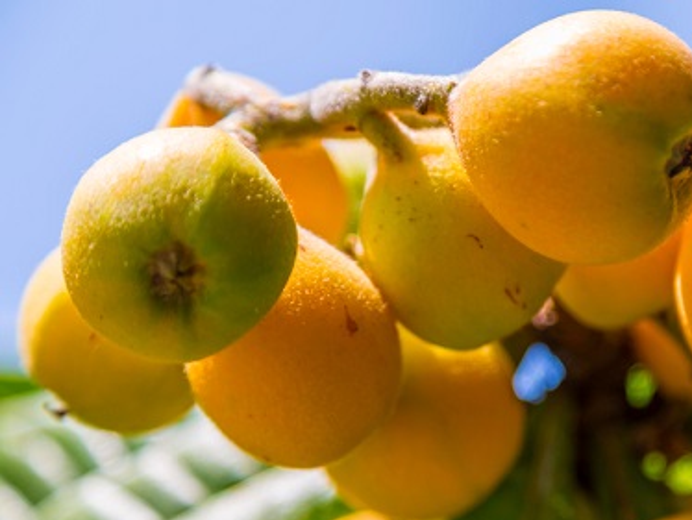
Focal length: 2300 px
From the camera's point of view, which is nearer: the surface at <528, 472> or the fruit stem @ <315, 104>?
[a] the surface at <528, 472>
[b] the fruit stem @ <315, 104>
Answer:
[b] the fruit stem @ <315, 104>
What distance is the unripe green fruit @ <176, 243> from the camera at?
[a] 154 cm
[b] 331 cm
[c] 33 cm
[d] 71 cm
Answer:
[c] 33 cm
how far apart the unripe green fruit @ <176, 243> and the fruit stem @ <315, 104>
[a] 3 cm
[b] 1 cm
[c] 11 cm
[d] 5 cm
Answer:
[d] 5 cm
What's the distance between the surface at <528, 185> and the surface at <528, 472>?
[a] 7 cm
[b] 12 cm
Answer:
[b] 12 cm
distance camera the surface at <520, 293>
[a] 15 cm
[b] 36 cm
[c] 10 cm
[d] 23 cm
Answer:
[b] 36 cm
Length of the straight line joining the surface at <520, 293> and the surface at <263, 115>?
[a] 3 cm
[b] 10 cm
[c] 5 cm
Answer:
[c] 5 cm
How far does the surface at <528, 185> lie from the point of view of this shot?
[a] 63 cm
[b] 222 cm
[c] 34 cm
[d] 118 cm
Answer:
[c] 34 cm
